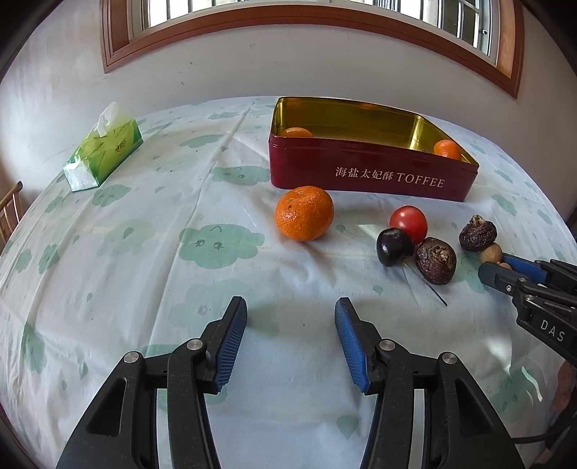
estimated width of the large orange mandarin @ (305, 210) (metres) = 0.04
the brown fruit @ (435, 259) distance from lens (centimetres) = 13
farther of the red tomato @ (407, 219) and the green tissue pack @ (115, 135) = green tissue pack
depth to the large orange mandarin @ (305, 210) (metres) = 0.14
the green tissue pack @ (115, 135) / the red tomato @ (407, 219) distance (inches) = 16
